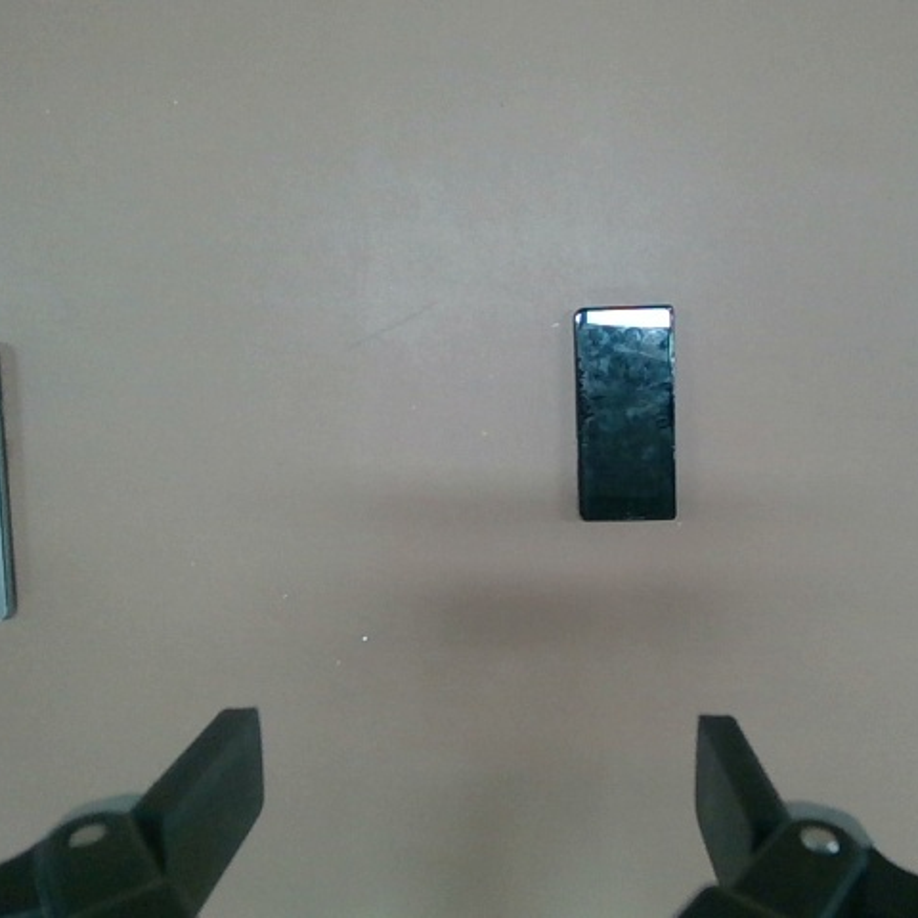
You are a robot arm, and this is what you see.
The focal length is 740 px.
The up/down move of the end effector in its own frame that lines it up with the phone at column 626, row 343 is 0.10 m up.
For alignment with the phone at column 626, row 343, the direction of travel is right.
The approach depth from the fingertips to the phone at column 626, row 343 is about 0.38 m.
